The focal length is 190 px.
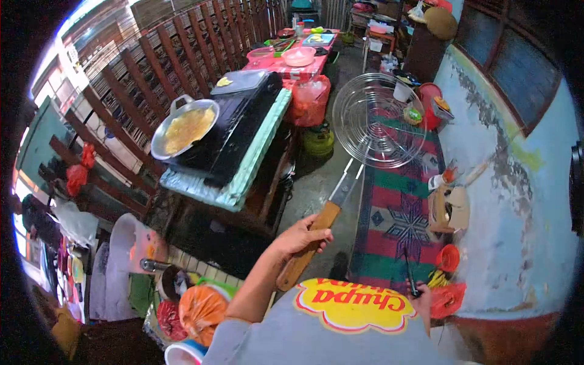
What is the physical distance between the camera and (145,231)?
2.266 ft

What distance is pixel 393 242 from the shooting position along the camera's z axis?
118.5 cm

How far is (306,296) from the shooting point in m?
0.258

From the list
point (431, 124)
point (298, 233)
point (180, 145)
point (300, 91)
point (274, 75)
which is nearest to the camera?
point (298, 233)

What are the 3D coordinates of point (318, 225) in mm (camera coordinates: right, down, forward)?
(40, 73, 372)

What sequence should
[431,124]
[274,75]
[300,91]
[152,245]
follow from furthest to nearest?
[431,124], [300,91], [274,75], [152,245]

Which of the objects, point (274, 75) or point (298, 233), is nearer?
point (298, 233)

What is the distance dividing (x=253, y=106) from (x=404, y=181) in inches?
51.28

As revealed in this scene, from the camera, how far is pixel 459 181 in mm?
1018

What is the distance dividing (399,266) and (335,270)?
1.467ft

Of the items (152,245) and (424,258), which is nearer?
(152,245)

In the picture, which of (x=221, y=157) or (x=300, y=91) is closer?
(x=221, y=157)

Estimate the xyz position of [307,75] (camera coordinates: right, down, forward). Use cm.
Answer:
(5.2, -70.9, 101.5)

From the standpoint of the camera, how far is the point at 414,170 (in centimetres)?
144.6

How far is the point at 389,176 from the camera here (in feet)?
4.732

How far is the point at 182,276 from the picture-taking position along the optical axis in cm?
65.2

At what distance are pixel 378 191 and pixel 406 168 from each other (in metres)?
0.390

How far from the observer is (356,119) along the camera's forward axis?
0.465 meters

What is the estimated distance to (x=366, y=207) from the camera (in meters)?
1.342

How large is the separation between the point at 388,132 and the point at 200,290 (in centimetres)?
75.8

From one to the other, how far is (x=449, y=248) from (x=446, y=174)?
0.577m

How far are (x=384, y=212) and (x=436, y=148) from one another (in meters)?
0.998

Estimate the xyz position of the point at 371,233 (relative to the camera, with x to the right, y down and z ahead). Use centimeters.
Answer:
(51.7, 31.3, 124.1)
